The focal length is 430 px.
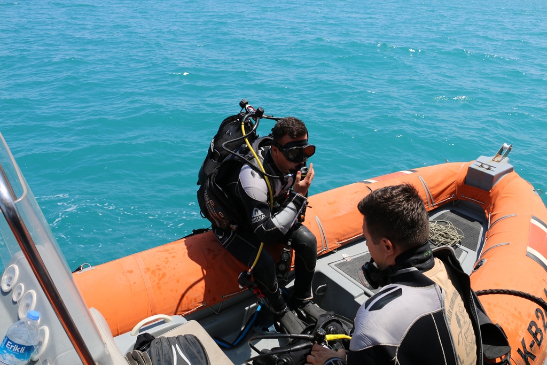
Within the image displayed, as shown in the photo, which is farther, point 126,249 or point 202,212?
point 126,249

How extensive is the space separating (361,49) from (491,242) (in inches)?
439

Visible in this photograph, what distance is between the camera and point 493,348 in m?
1.80

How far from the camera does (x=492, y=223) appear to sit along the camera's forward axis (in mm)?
3867

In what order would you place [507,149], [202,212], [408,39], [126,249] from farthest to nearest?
1. [408,39]
2. [126,249]
3. [507,149]
4. [202,212]

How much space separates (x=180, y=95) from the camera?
10078mm

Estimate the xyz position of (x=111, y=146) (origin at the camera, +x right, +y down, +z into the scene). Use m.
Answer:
(-2.96, -0.66, 7.80)

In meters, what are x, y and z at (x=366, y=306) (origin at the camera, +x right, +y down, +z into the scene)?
(0.33, 0.44, 1.52)

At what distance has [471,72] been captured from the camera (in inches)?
482

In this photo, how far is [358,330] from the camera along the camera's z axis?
148 centimetres

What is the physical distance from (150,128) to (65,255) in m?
3.63

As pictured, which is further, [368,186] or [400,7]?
[400,7]

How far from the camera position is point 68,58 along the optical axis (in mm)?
11781

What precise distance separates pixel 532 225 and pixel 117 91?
9.19m

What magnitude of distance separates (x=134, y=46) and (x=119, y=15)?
4.44 metres

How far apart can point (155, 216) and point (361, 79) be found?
735 centimetres

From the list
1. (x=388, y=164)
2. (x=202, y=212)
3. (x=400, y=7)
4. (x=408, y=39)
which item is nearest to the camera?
(x=202, y=212)

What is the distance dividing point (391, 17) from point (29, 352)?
766 inches

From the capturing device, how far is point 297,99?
9.95m

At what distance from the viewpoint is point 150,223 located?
608 centimetres

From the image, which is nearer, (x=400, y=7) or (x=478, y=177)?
(x=478, y=177)

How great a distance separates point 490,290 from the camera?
268 centimetres

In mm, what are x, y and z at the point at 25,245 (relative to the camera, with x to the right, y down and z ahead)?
(-621, 156, 1066)
